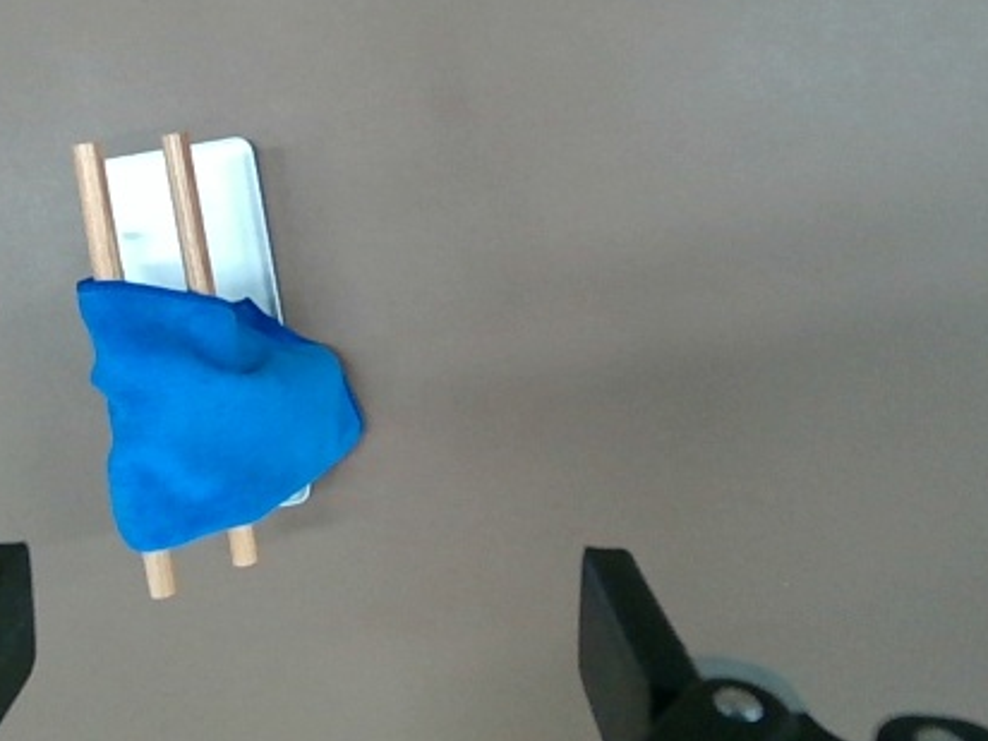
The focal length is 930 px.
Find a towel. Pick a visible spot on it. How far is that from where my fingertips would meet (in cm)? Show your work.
Where the fingertips would meet: pixel (306, 604), depth ≈ 16.4 cm
Towel: pixel (231, 408), depth ≈ 49.8 cm
Ahead = object depth - fingertip depth = 49.8 - 16.4 = 33.4 cm
Right of the fingertips ≈ -6.1 cm
Down from the fingertips ≈ 2.1 cm
Distance = √(ahead² + right² + down²) = √(33.4² + (-6.1)² + 2.1²) = 34.0 cm
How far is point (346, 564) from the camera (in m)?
0.622
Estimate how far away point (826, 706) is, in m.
0.622
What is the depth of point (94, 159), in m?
0.474
